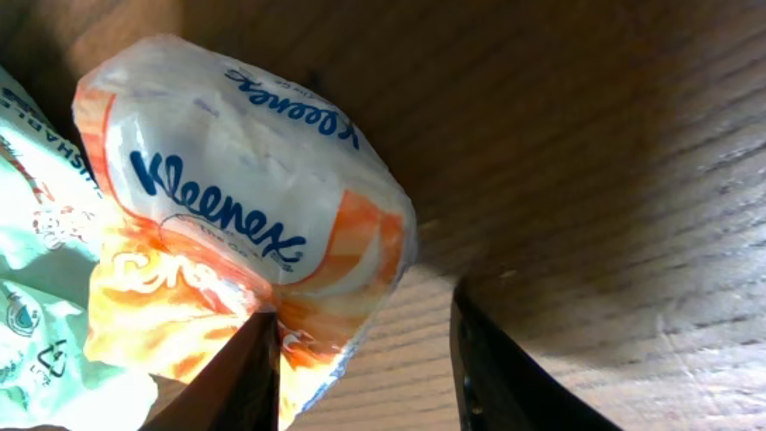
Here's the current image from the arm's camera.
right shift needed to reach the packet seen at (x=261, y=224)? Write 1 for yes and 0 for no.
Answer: 0
